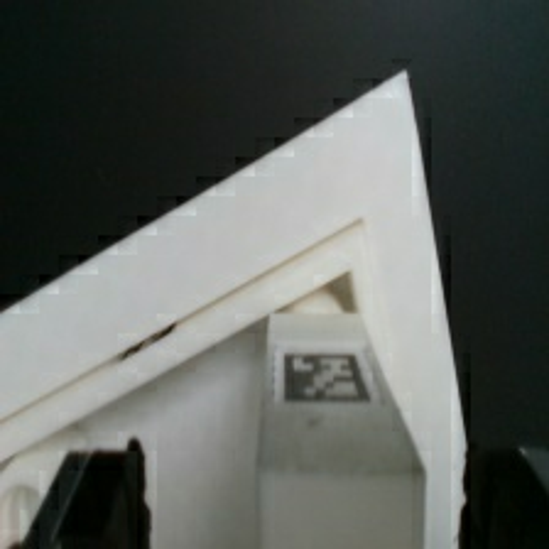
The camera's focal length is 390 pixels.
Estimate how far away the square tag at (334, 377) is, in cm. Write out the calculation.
Real span ~ 2.0 cm
Opposite edges: (285, 377), (363, 377)
Span in the image = 363 - 285 = 78 px
Distance from the camera = focal length * real span / span in the image = 390 * 2.0 / 78 = 10.0 cm
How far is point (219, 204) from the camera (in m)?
0.12
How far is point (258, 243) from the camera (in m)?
0.12
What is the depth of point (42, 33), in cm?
14.3
